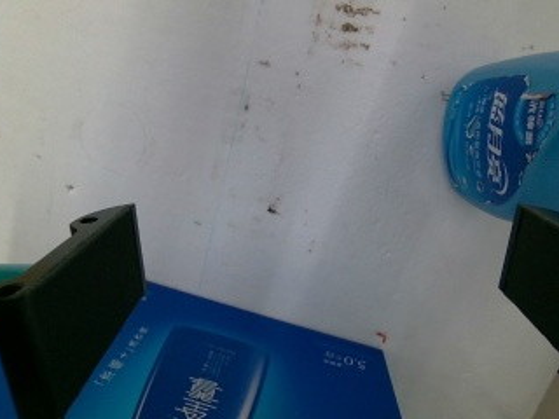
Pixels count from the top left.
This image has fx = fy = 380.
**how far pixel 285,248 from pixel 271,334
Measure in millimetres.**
65 millimeters.

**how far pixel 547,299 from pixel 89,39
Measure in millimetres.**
297 millimeters.

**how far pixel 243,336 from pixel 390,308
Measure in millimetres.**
117 millimeters.

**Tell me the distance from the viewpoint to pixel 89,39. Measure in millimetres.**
263 millimeters.

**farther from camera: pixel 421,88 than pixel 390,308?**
No.

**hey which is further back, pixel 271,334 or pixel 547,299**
Pixel 271,334.

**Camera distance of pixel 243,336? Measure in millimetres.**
270 millimeters.

